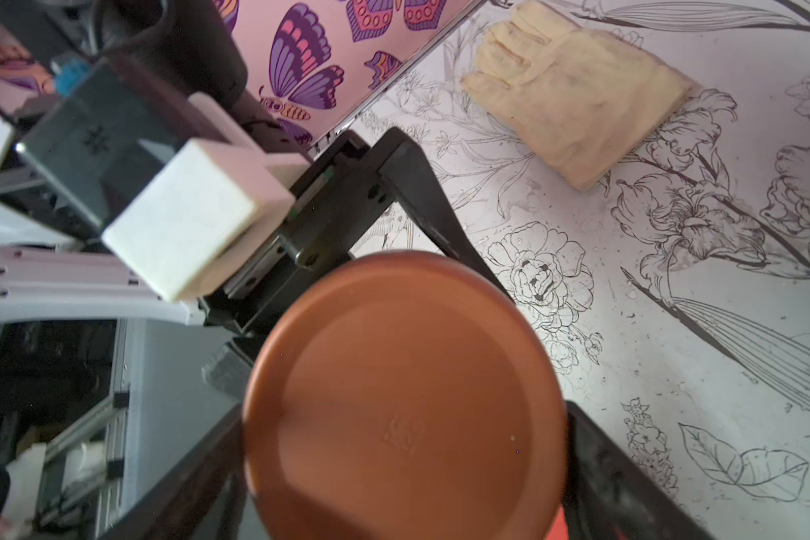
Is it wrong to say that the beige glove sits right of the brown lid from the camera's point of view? No
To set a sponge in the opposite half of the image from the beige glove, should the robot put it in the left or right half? Left
